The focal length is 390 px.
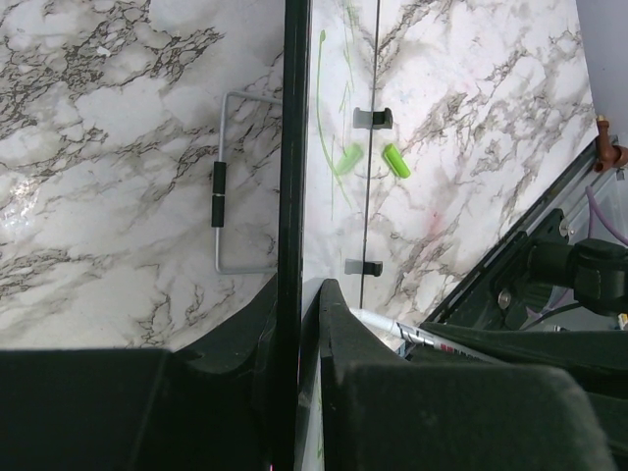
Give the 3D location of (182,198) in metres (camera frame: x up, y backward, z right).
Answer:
(0.033, -0.307, -0.108)

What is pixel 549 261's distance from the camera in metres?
0.55

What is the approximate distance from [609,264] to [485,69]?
0.943ft

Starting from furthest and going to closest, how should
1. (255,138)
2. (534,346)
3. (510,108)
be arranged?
1. (510,108)
2. (255,138)
3. (534,346)

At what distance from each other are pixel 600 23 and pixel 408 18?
1.304 feet

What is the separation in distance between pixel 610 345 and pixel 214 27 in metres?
0.34

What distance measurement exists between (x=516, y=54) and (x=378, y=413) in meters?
0.61

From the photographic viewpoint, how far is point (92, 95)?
0.876ft

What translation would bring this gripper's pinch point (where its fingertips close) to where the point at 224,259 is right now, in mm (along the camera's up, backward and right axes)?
(2, -183, -73)

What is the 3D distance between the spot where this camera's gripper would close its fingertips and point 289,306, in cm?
5.1

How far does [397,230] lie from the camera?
17.23 inches

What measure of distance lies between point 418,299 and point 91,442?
466 millimetres

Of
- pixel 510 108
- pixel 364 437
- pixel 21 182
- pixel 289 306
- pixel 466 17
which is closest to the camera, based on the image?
pixel 364 437

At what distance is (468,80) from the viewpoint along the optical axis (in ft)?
1.55

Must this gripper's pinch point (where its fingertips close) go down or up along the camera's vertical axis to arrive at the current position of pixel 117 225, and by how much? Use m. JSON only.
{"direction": "up", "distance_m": 0.030}

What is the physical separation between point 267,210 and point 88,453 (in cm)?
32.3

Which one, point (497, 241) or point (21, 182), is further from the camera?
point (497, 241)

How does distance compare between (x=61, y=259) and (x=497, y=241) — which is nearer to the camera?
(x=61, y=259)

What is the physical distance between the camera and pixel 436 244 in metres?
0.47

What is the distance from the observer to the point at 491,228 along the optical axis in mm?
531

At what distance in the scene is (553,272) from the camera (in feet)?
1.78

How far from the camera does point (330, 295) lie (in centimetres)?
11.9

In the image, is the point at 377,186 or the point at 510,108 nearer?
the point at 377,186

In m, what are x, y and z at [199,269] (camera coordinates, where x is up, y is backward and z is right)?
(-0.024, -0.322, -0.098)

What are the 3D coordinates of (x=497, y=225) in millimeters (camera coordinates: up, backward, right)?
(21, -539, 256)

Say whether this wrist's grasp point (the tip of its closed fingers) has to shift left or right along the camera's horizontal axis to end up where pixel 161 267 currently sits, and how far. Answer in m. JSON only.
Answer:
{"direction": "left", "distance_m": 0.117}

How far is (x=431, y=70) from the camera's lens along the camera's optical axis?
17.16 inches
